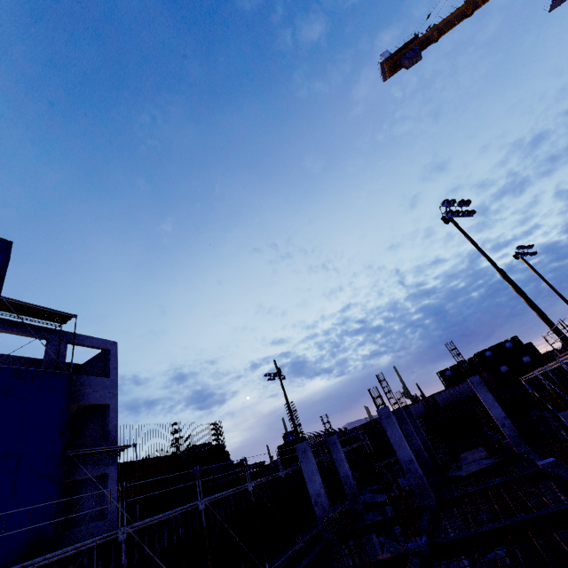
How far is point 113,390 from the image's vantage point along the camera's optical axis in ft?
64.3

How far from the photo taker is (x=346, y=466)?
18.9 m

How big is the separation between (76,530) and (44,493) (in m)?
3.45

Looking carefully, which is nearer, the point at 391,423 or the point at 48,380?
the point at 391,423

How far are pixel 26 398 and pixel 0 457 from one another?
2587mm

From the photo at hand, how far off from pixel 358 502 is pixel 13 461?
18.2 m

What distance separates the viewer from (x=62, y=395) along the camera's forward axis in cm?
1520

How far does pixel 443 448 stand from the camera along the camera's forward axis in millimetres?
30922

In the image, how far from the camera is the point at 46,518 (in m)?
12.3

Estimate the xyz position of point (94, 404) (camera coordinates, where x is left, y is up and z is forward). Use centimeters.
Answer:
(1210, -768, 1814)

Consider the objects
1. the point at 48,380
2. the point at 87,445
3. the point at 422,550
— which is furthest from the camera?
the point at 87,445

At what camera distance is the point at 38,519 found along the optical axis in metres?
12.0

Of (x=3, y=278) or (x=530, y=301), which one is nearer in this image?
(x=3, y=278)

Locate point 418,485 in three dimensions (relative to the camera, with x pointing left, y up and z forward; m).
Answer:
(-6.03, -9.02, 12.74)

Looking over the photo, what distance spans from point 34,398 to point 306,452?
556 inches

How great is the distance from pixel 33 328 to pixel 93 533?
38.9 feet

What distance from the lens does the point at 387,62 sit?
4631cm

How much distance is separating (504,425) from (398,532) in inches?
556

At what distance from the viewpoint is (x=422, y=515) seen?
11.3 m

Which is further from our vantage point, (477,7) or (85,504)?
(477,7)

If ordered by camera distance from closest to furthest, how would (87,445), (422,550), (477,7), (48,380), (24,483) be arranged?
(422,550) < (24,483) < (48,380) < (87,445) < (477,7)

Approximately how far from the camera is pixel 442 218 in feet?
70.3

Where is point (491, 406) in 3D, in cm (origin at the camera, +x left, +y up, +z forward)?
(-1194, -708, 1636)
